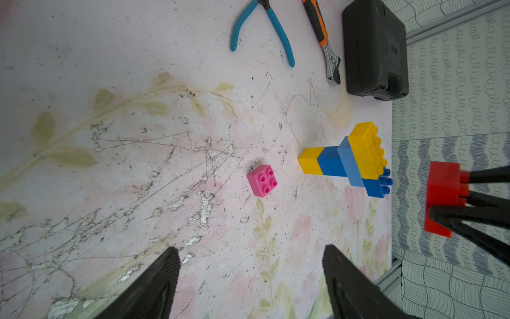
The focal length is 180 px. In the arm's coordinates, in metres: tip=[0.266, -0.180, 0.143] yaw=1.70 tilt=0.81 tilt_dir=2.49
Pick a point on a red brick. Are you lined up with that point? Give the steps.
Red brick: at (444, 193)
Going straight down, the gripper lands at: (182, 211)
Gap right in the picture ≈ 0.168 m
Gap up in the picture ≈ 0.023 m
Picture right, in the arm's axes = (cos(yaw), sin(yaw)) = (cos(1.70), sin(1.70)) = (-0.129, 0.992)
Picture up, in the arm's axes = (-sin(yaw), cos(yaw)) = (-0.992, -0.129)
Move = gap right × picture right + gap up × picture up = 0.168 × (-0.129, 0.992) + 0.023 × (-0.992, -0.129) = (-0.044, 0.164) m
Target = tip + move = (0.266, -0.180) + (-0.044, 0.164) = (0.222, -0.016) m
Length of the move = √((-0.044)² + 0.164²) = 0.170 m
Lined up (within 0.02 m)? 0.170 ≥ 0.02, so no
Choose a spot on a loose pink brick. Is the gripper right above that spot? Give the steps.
Loose pink brick: at (262, 180)
Going straight down, the gripper lands at: (182, 211)
Gap right in the picture ≈ 0.097 m
Gap up in the picture ≈ 0.031 m
Picture right, in the arm's axes = (cos(yaw), sin(yaw)) = (cos(1.70), sin(1.70)) = (-0.129, 0.992)
Picture up, in the arm's axes = (-sin(yaw), cos(yaw)) = (-0.992, -0.129)
Move = gap right × picture right + gap up × picture up = 0.097 × (-0.129, 0.992) + 0.031 × (-0.992, -0.129) = (-0.043, 0.092) m
Target = tip + move = (0.266, -0.180) + (-0.043, 0.092) = (0.223, -0.088) m
Length of the move = √((-0.043)² + 0.092²) = 0.102 m
Lined up (within 0.02 m)? 0.102 ≥ 0.02, so no
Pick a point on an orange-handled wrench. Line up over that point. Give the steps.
Orange-handled wrench: at (322, 36)
Going straight down, the gripper lands at: (182, 211)
Gap right in the picture ≈ 0.248 m
Gap up in the picture ≈ 0.283 m
Picture right, in the arm's axes = (cos(yaw), sin(yaw)) = (cos(1.70), sin(1.70)) = (-0.129, 0.992)
Picture up, in the arm's axes = (-sin(yaw), cos(yaw)) = (-0.992, -0.129)
Move = gap right × picture right + gap up × picture up = 0.248 × (-0.129, 0.992) + 0.283 × (-0.992, -0.129) = (-0.313, 0.210) m
Target = tip + move = (0.266, -0.180) + (-0.313, 0.210) = (-0.047, 0.030) m
Length of the move = √((-0.313)² + 0.210²) = 0.377 m
Lined up already (within 0.02 m)? 0.377 ≥ 0.02, so no
